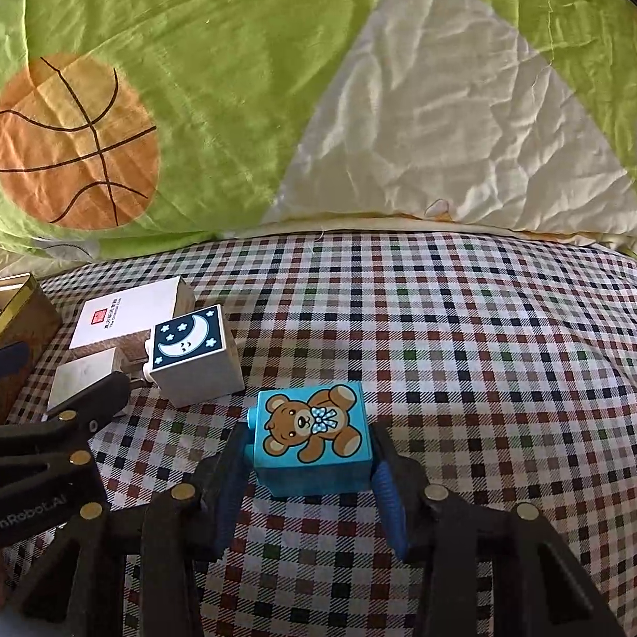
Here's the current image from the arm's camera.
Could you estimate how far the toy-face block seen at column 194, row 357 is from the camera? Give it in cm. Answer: Approximately 12.9 centimeters.
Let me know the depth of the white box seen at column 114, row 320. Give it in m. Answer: Approximately 0.159 meters.
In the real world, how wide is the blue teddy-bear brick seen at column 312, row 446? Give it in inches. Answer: It's about 1.5 inches across.
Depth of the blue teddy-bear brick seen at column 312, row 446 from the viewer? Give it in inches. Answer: I'd say 3.8 inches.
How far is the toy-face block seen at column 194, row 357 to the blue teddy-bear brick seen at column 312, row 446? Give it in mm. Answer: About 64 millimeters apart.
